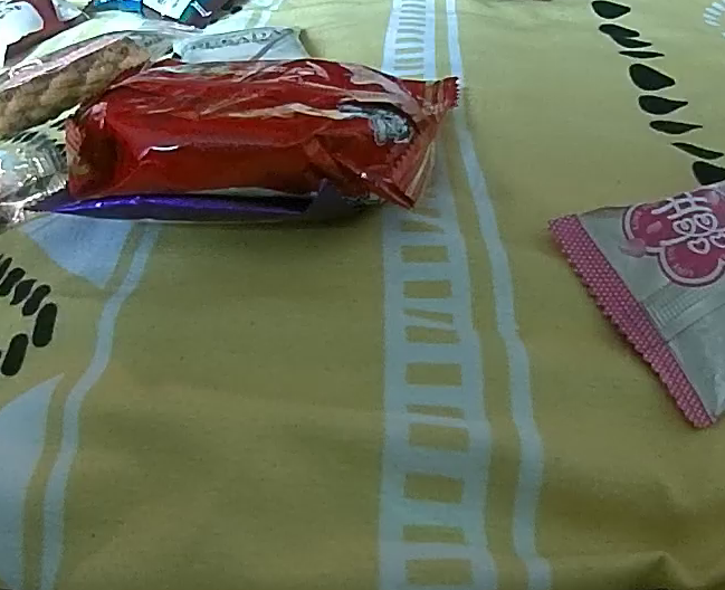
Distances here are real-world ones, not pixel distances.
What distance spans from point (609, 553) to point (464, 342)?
48 millimetres

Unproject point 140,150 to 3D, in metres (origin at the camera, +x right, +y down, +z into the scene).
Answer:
(-0.050, -0.035, 0.150)

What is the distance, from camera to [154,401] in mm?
115

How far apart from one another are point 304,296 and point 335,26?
0.536ft

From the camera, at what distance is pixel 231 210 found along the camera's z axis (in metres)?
0.150

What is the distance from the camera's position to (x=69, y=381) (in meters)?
0.119

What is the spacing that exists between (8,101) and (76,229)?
0.101m

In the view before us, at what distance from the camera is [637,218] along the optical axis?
0.150 meters

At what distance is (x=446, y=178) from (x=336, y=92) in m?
0.034

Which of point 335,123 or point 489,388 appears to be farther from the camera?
point 335,123

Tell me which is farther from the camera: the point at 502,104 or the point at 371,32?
the point at 371,32

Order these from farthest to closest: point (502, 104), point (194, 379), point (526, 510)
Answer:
point (502, 104) > point (194, 379) > point (526, 510)

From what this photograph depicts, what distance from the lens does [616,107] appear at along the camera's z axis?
0.675 ft

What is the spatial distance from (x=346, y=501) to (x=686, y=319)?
0.260 feet

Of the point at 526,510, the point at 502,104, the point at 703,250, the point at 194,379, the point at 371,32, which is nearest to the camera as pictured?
the point at 526,510

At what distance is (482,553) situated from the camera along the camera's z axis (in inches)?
3.65

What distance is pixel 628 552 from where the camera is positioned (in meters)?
0.092

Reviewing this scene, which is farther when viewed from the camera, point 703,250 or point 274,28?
point 274,28

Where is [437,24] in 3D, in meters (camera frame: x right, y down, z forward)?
(0.030, -0.109, 0.259)

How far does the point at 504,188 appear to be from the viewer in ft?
0.547

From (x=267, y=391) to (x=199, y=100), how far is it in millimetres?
81

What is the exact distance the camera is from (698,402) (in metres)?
0.115

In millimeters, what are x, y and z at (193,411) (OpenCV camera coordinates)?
(-29, 20, 113)
